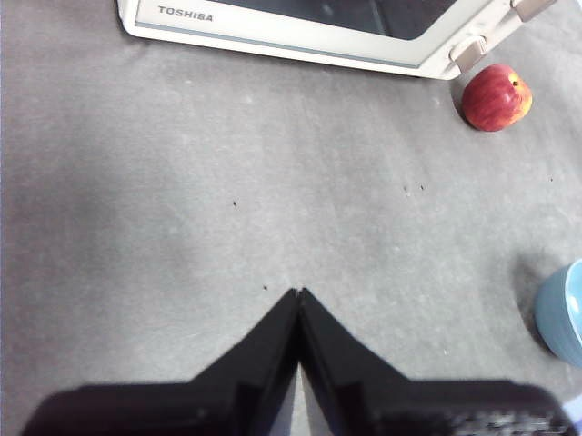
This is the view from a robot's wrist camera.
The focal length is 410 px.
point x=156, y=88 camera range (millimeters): 337
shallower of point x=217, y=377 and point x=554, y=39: point x=217, y=377
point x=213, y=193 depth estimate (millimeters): 328
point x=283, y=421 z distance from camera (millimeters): 99
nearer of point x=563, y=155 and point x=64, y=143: point x=64, y=143
